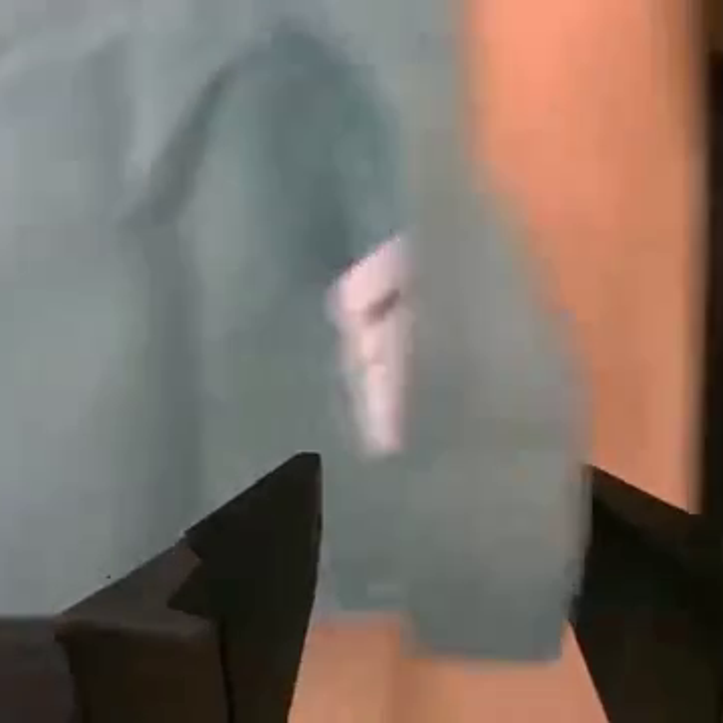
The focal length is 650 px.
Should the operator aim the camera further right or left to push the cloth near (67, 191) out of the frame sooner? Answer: right
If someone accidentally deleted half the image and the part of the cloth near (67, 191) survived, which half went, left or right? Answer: right
